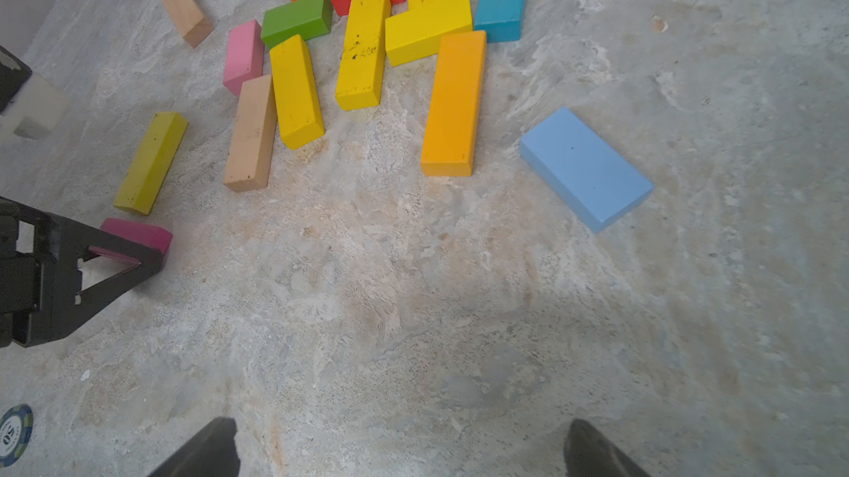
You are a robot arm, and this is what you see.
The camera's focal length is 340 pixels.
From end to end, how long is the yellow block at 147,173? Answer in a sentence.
Judging from the image, the yellow block at 147,173 is about 9.1 cm long.

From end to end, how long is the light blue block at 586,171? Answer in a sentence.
Judging from the image, the light blue block at 586,171 is about 6.1 cm long.

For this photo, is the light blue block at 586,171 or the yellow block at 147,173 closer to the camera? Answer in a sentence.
Of the light blue block at 586,171 and the yellow block at 147,173, the one in front from the camera's view is the light blue block.

